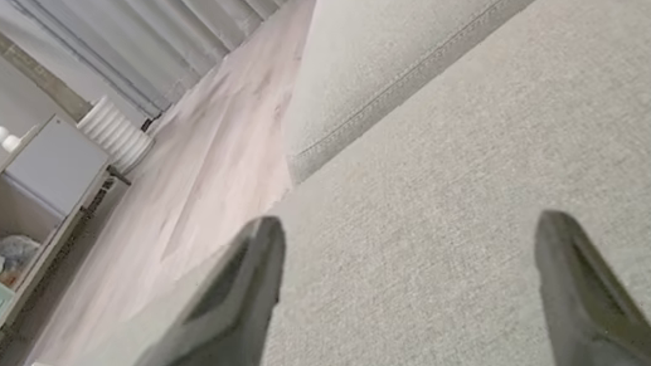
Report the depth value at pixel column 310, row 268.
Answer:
~35.0 centimeters
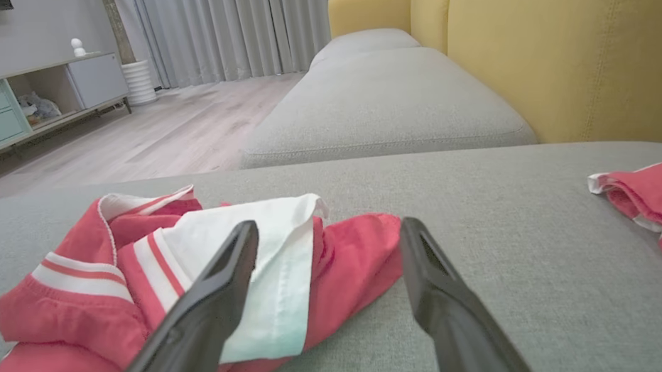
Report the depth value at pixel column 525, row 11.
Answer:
~71.2 centimeters
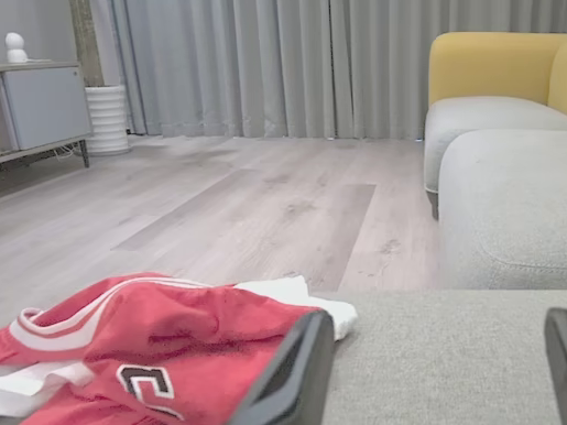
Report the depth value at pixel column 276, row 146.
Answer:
~351.2 centimeters
